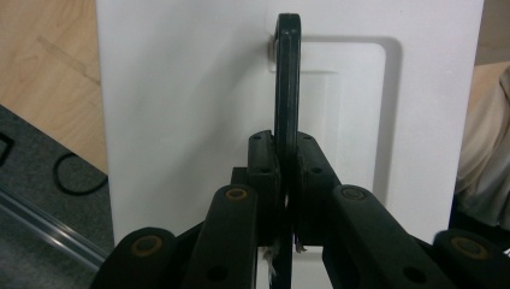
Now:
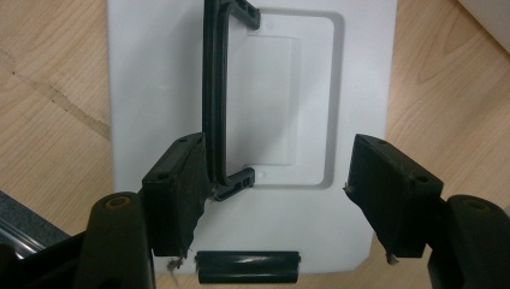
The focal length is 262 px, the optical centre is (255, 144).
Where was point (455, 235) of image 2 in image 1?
on the gripper
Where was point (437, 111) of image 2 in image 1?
hidden
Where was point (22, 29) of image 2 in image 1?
[90, 46]
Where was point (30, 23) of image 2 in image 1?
[95, 42]
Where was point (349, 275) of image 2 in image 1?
hidden
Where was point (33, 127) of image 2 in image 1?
[97, 111]
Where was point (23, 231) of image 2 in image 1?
[58, 220]
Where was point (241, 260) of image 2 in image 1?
hidden
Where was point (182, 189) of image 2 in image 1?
on the gripper
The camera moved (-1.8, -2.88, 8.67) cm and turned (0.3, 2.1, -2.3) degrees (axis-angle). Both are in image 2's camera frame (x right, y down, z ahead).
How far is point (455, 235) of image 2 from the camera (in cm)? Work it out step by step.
Match in image 1: it moves with the camera, so can't triangulate
Depth ≈ 5.9 cm
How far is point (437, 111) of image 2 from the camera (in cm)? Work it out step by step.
Match in image 1: hidden, so can't triangulate
Depth ≈ 19.3 cm
